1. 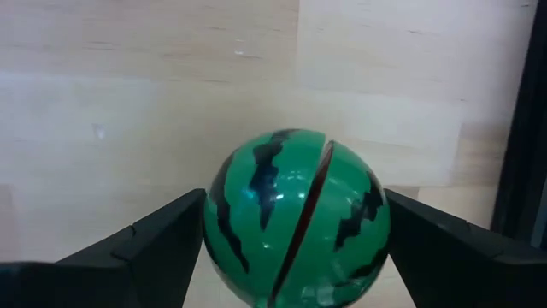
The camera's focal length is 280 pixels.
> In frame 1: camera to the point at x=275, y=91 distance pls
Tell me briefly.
Estimated at 4.7 inches.
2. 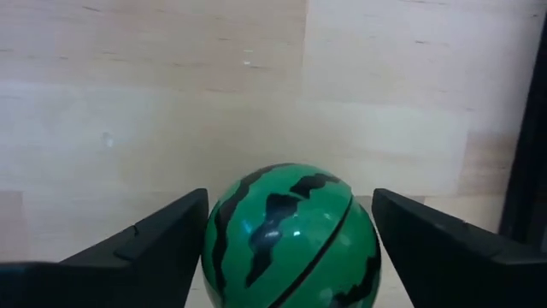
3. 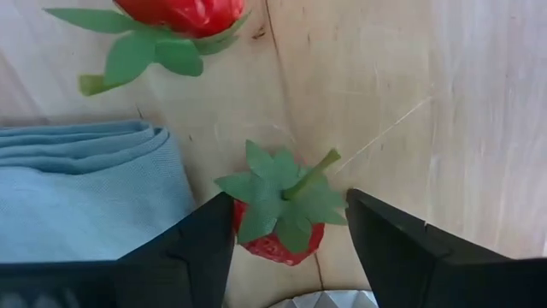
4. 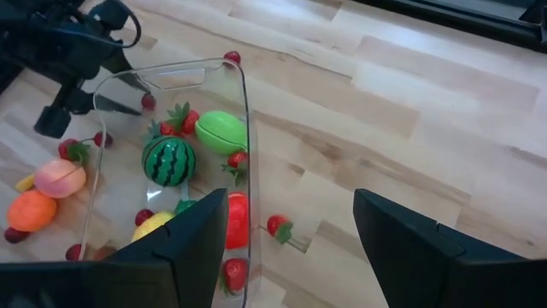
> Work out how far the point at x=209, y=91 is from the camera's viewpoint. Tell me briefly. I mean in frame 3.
Maybe 3.6 inches.
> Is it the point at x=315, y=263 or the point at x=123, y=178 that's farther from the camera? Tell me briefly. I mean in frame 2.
The point at x=123, y=178 is further.
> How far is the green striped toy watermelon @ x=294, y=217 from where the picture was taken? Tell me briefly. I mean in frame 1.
The camera is 2.9 inches from the green striped toy watermelon @ x=294, y=217.
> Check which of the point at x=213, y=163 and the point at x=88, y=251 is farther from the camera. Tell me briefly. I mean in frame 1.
Farther: the point at x=213, y=163
